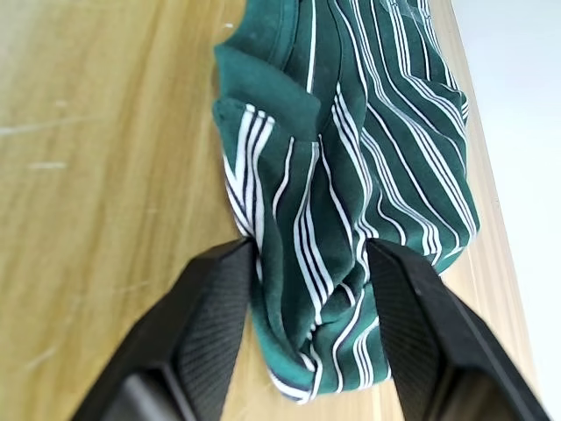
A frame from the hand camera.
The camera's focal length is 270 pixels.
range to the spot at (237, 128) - 10.6 cm.
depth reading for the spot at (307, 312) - 10.6 cm.
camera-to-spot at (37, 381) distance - 6.7 cm.
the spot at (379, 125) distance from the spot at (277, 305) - 15.9 cm.
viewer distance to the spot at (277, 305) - 10.0 cm.
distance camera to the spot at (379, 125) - 19.6 cm.
